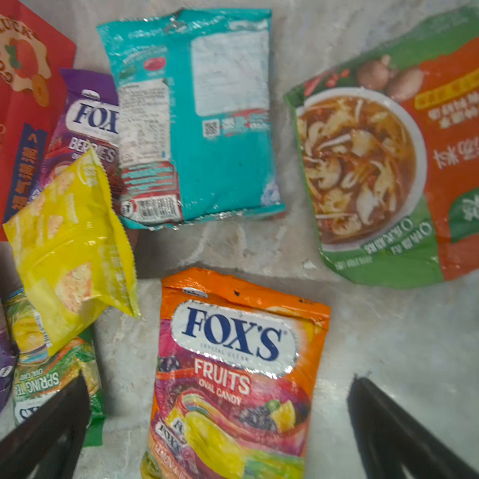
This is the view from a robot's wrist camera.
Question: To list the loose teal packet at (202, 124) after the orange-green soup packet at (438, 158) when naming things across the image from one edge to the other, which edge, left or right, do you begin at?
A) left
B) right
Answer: B

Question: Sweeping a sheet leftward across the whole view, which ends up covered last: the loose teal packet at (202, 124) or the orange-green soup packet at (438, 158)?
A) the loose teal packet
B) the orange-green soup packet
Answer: A

